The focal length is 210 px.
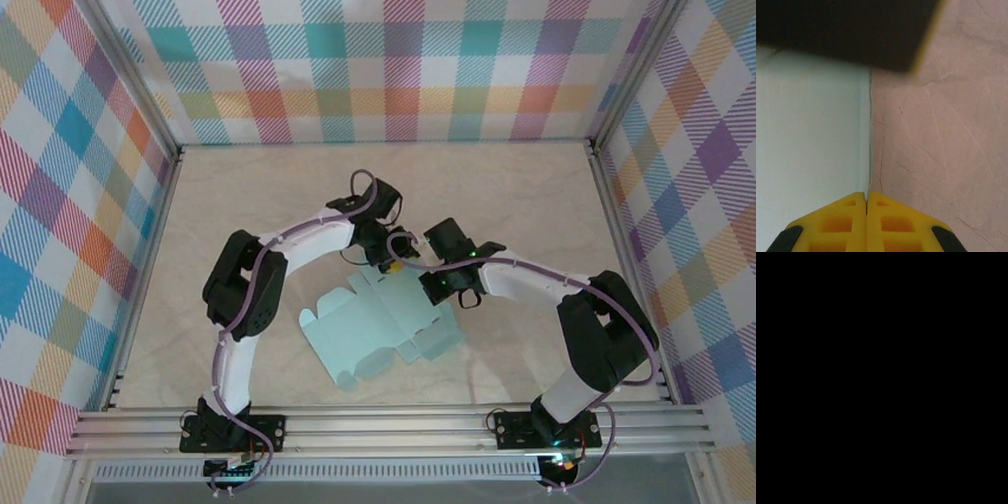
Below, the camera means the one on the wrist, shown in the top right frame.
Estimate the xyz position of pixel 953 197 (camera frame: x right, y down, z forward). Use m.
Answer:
(0.046, 0.046, 0.137)

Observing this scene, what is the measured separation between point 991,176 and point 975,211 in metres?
0.025

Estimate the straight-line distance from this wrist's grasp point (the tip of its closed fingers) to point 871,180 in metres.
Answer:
0.041

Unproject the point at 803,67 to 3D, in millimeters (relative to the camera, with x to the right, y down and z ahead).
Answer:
(-52, -39, 134)

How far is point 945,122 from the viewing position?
0.445 feet

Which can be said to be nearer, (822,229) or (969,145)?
(822,229)

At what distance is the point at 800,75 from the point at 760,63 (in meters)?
0.029

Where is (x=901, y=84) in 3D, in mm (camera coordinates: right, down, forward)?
(12, -27, 133)

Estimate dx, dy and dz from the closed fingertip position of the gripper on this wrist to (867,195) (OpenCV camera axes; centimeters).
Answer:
(0.1, -0.6, -0.7)

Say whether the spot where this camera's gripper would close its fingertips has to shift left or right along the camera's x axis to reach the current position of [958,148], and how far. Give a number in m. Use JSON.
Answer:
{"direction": "right", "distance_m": 0.056}

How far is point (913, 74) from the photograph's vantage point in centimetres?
13.4

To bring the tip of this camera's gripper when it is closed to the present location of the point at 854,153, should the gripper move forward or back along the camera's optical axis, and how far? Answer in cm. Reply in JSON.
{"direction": "forward", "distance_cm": 4.4}

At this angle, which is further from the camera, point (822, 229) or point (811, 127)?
point (811, 127)

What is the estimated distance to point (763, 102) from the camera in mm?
131

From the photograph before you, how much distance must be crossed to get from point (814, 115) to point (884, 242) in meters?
0.098

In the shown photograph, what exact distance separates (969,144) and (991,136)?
0.048 ft

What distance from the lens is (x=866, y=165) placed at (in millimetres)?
138

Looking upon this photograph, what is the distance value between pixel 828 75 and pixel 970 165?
11.0cm

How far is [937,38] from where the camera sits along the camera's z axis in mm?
134

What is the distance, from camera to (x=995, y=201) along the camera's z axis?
139 mm

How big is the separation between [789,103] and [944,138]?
0.104 meters

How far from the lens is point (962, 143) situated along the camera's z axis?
13.7cm

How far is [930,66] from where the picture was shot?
0.134 metres

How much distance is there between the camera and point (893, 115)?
0.133m
